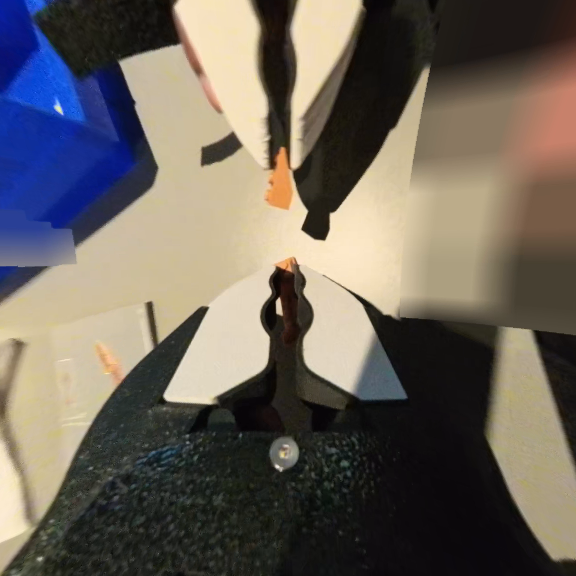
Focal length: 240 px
1. At what distance from the camera does the point at 113,236 appear in cm?
roughly 22 centimeters
2. Give the range difference of the point at 84,171 relative to the point at 374,55. [cm]
roughly 5 centimeters
3. Could you estimate how far the point at 16,336 is from the camera in cm?
roughly 26 centimeters
